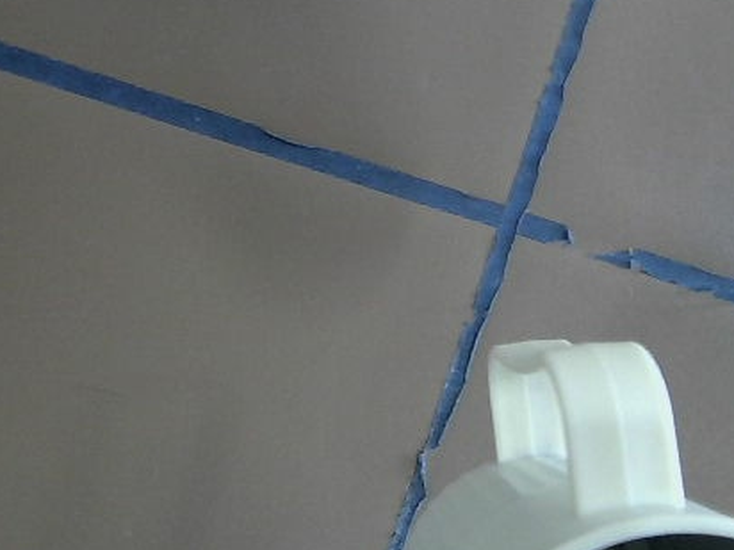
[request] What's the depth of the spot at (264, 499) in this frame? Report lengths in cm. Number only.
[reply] 34.7
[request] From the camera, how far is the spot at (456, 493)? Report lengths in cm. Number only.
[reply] 20.7
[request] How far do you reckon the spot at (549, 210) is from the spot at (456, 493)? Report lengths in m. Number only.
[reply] 0.172
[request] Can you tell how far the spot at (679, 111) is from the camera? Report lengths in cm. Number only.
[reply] 35.1
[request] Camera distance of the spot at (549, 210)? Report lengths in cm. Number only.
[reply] 34.8
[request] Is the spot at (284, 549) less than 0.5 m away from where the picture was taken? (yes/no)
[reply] yes
